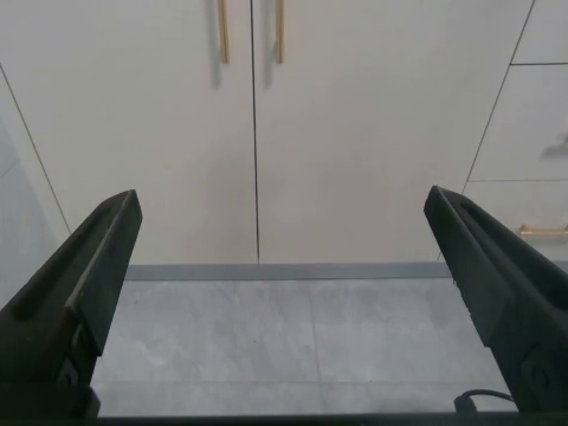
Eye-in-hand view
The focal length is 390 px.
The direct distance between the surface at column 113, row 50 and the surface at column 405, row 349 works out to 81.9 cm.
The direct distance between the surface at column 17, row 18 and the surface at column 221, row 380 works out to 73.9 cm.
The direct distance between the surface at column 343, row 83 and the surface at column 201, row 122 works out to 24.9 cm.
